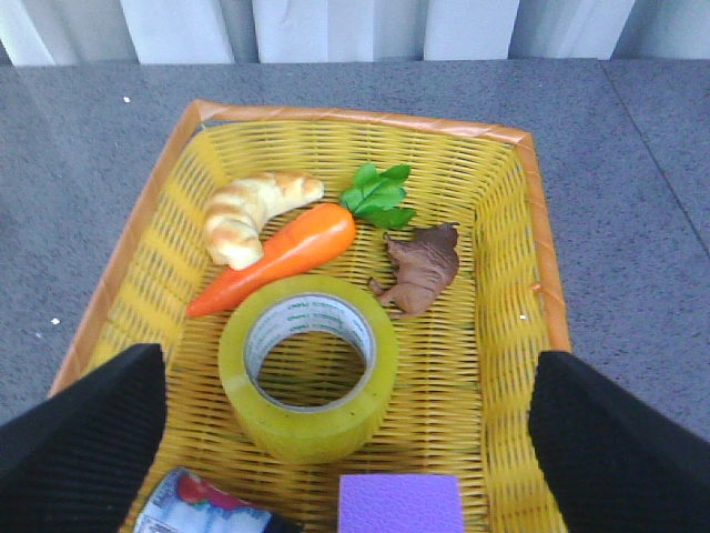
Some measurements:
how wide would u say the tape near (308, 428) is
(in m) Something like 0.108 metres.
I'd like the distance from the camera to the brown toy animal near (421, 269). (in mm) Roughly 406 millimetres from the viewpoint.
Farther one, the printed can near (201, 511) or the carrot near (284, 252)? The carrot is further away.
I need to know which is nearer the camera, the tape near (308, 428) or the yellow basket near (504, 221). The tape is nearer the lens.
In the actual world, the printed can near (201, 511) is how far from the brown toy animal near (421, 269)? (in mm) Best guess: 216 millimetres.
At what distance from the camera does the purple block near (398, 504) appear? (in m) Around 0.275 metres.
